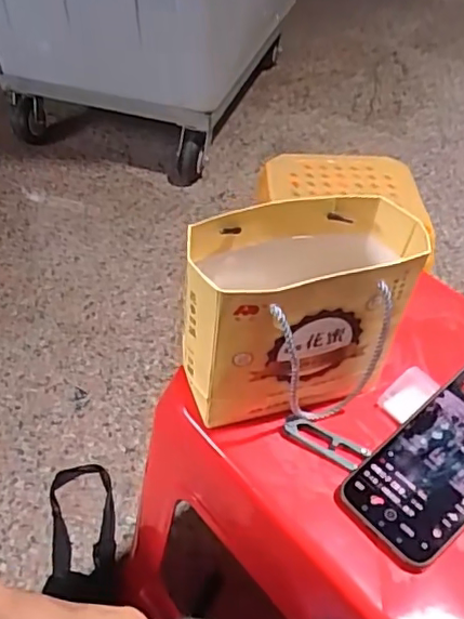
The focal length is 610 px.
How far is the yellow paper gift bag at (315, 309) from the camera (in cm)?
47.3
